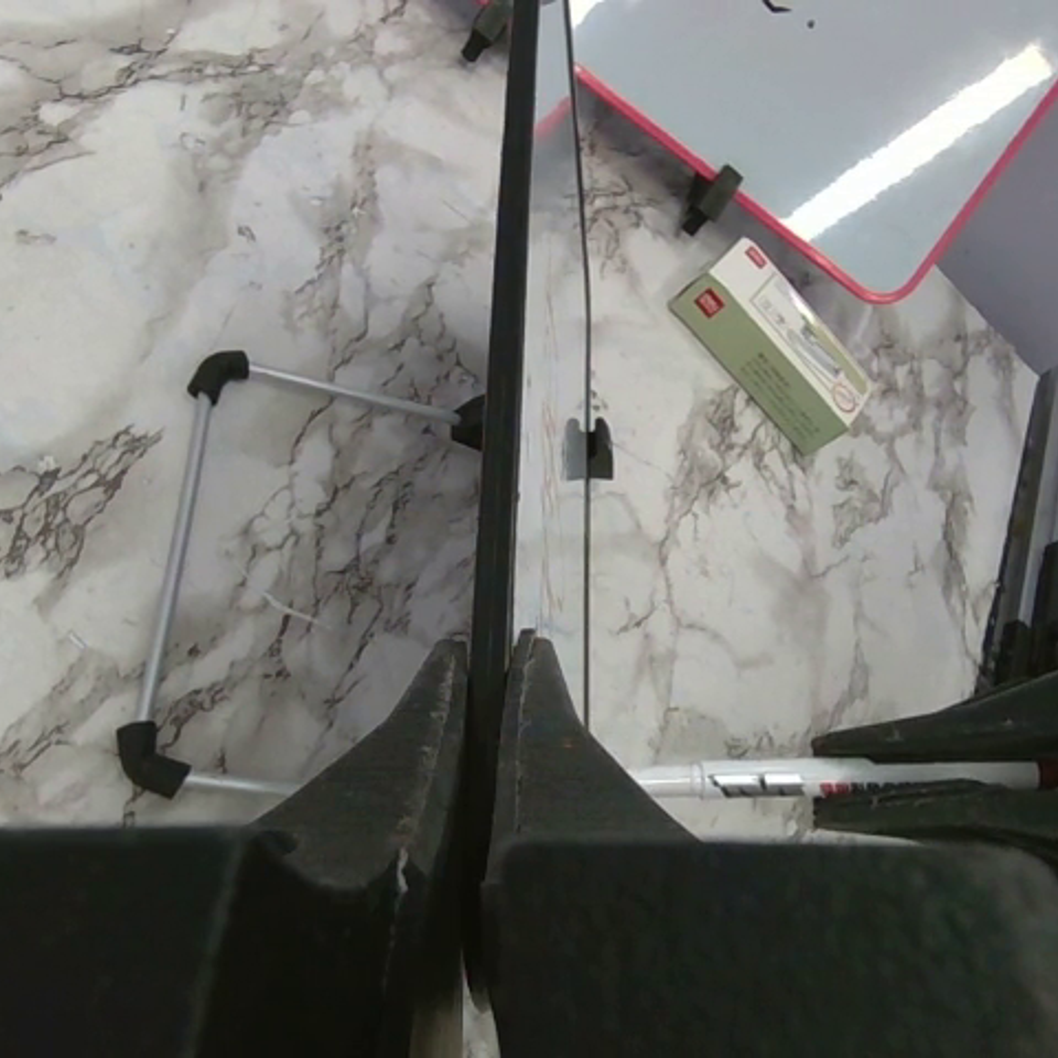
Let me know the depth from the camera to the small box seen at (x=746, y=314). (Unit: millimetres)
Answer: About 488 millimetres
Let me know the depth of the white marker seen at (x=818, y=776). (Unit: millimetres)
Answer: About 250 millimetres
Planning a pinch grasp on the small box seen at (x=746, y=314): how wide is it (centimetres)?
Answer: About 5.4 centimetres
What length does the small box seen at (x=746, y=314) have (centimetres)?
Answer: About 10.7 centimetres
